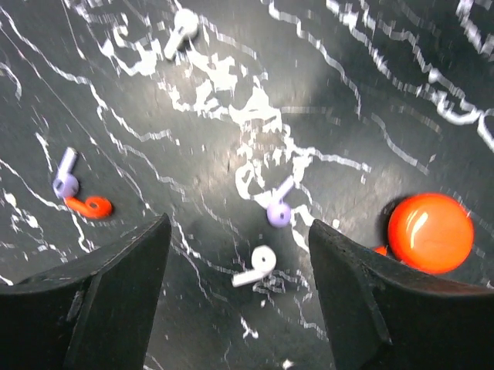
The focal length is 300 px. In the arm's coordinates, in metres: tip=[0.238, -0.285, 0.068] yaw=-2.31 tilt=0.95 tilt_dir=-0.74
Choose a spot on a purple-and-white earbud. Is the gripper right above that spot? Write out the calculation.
Purple-and-white earbud: at (279, 210)
Where the gripper would land: (238, 221)
Offset right in the picture ≈ 0.026 m
Offset up in the picture ≈ 0.007 m
Picture right, in the arm's axes = (cos(yaw), sin(yaw)) = (cos(-2.31), sin(-2.31)) = (-0.674, -0.739)
Picture up, in the arm's axes = (-sin(yaw), cos(yaw)) = (0.739, -0.674)
Move = offset right × picture right + offset up × picture up = 0.026 × (-0.674, -0.739) + 0.007 × (0.739, -0.674) = (-0.012, -0.024) m
New position = tip + move = (0.238, -0.285) + (-0.012, -0.024) = (0.226, -0.309) m
Distance to move = √((-0.012)² + (-0.024)²) = 0.027 m
Lined up (within 0.02 m)? 0.027 ≥ 0.02, so no
